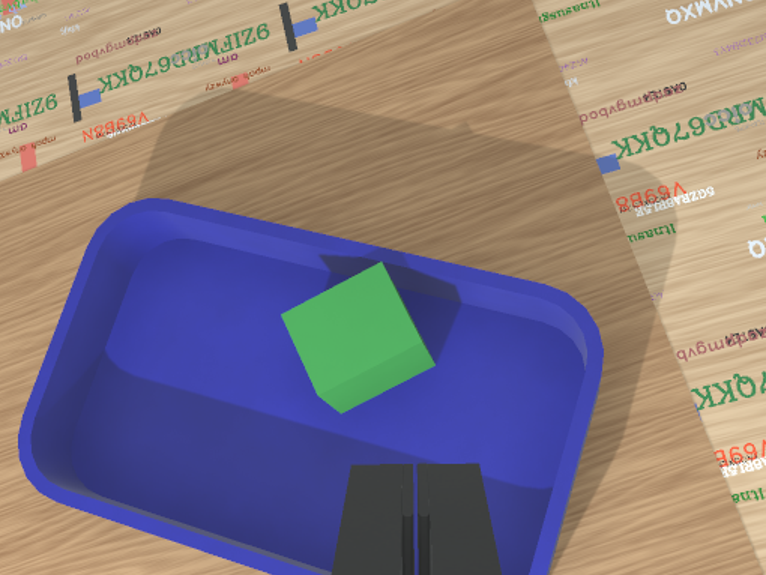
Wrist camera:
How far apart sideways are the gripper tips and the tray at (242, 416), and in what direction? left: 9.7 cm
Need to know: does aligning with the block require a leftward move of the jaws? yes
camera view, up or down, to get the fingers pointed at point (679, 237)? up
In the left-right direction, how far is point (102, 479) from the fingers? left: 18.0 cm
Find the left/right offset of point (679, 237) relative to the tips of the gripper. right: 14.6 cm
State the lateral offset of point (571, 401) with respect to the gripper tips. right: 8.5 cm
